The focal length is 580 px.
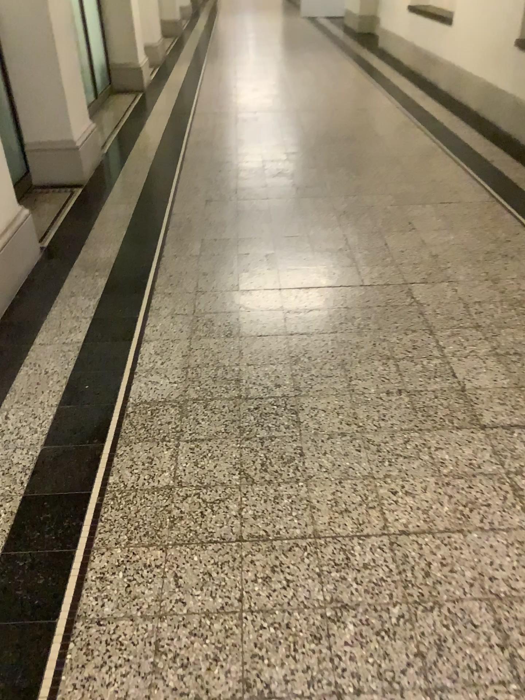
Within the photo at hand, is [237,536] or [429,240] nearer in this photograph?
[237,536]

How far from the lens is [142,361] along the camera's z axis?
224 cm

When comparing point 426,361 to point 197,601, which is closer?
point 197,601

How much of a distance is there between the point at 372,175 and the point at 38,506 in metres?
3.17

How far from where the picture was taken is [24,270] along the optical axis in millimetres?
2793

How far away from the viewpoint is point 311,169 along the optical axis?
410 cm

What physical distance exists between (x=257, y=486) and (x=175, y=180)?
277 centimetres

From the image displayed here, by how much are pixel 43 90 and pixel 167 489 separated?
3.08 metres

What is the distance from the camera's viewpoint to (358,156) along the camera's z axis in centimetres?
436

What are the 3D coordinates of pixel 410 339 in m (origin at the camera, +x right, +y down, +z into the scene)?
(0.60, -0.01, 2.35)

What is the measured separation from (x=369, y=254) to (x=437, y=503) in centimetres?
161

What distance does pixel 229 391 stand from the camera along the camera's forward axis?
2.09m

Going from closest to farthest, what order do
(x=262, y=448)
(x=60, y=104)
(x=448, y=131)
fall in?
1. (x=262, y=448)
2. (x=60, y=104)
3. (x=448, y=131)

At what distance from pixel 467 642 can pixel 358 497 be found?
465 millimetres

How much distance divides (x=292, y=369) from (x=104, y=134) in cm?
365

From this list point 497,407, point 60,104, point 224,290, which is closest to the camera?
point 497,407

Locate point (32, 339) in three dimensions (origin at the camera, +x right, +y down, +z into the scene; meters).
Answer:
(-0.93, -0.01, 2.36)

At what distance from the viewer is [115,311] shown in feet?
8.30

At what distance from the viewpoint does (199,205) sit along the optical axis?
357cm

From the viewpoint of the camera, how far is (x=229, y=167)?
417cm

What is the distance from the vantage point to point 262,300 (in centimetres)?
260

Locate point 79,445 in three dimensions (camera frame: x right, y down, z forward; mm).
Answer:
(-584, 331, 1858)

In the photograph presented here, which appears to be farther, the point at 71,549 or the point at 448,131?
the point at 448,131
